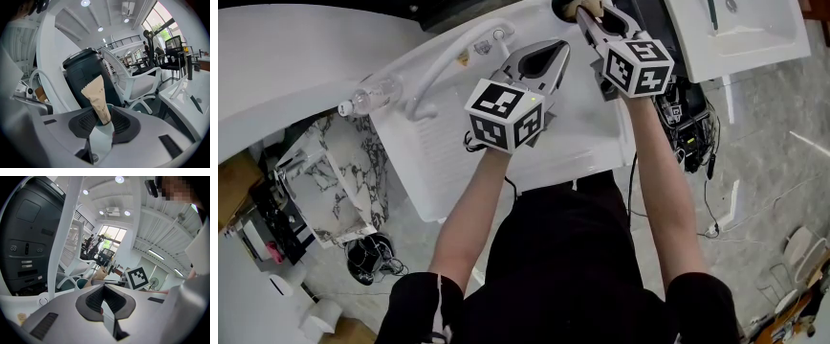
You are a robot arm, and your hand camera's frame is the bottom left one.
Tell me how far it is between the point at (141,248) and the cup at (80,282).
173.9 inches
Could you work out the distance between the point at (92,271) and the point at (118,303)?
70.1 inches
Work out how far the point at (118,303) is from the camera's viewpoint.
2.4 inches
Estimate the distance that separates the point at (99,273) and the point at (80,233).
14.0 inches
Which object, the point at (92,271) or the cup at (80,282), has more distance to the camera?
the point at (92,271)
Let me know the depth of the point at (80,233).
13.8 inches
